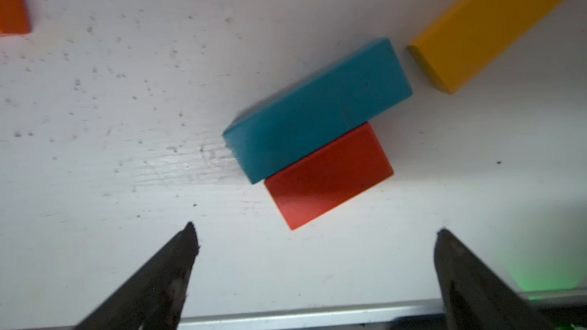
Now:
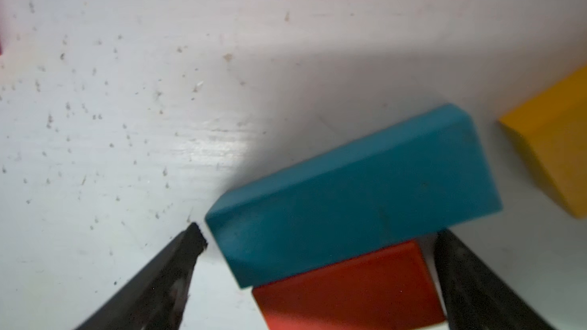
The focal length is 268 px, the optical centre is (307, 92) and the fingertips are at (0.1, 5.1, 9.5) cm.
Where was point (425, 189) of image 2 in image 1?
[367, 87]
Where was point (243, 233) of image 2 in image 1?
[252, 140]
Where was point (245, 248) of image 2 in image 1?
[255, 151]
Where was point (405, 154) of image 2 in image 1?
[353, 66]
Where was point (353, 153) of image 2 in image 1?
[320, 74]
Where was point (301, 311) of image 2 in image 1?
[299, 189]
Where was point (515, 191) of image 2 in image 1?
[423, 91]
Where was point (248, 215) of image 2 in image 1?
[254, 127]
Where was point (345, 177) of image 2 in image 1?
[316, 87]
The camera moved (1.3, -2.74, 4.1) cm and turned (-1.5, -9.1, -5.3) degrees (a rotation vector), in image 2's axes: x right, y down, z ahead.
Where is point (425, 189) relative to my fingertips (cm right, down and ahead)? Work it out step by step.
In image 1: (367, 87)
Lens distortion: small
Without the rotation = (367, 87) rotated by (1.5, 9.1, 5.3) degrees = (414, 87)
Parallax in y = 87 − 189 = -102 px
Pixels from centre = 87 − 92 = -5 px
Depth = (focal length × move down − pixels from centre × move ahead) / parallax = (268 × (-2.74) − (-5) × 4.1) / (-102) = (-734.32 − (-20.5)) / (-102) = -713.82 / (-102) = 7.0 cm
Right of the camera = (x − centre x) × depth / focal length = (425 − 307) × 7.0 / 268 = 3.1 cm
Down from the camera = (y − centre y) × depth / focal length = (189 − 92) × 7.0 / 268 = 2.5 cm
From the fingertips = (right, down, depth) − fingertips = (3.1, 2.5, 7.0) − (0.1, 5.1, 9.5) = (3.0, -2.6, -2.5) cm
Between the fingers? no
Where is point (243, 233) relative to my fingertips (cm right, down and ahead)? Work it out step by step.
In image 1: (252, 140)
Lens distortion: small
Without the rotation = (252, 140) rotated by (1.5, 9.1, 5.3) degrees = (292, 129)
Parallax in y = 129 − 233 = -104 px
Pixels from centre = 129 − 92 = 37 px
Depth = (focal length × move down − pixels from centre × move ahead) / parallax = (268 × (-2.74) − 37 × 4.1) / (-104) = (-734.32 − 151.7) / (-104) = -886.02 / (-104) = 8.5 cm
Right of the camera ≈ -2.0 cm
Down from the camera ≈ 4.2 cm
From the fingertips = (right, down, depth) − fingertips = (-2.0, 4.2, 8.5) − (0.1, 5.1, 9.5) = (-2.1, -0.9, -1.0) cm
Between the fingers? maybe
